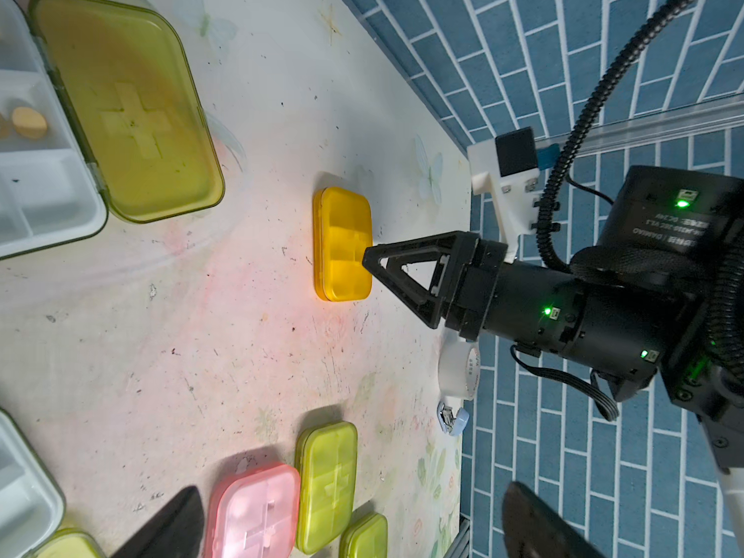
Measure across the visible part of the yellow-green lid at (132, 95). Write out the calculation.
Actual span ≈ 7.1 cm
Endpoints: (75, 119), (190, 72)
Apparent span = √((190 - 75)² + (119 - 72)²) = 124 px
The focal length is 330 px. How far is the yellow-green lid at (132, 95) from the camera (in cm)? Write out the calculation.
Depth = focal length × actual span / apparent span = 330 × 7.1 / 124 = 18.9 cm
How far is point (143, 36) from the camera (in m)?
0.19
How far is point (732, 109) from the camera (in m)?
0.51
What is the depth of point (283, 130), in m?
0.27
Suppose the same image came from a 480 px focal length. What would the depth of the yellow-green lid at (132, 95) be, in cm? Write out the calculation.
Depth = focal length × actual span / apparent span = 480 × 7.1 / 124 = 27.5 cm
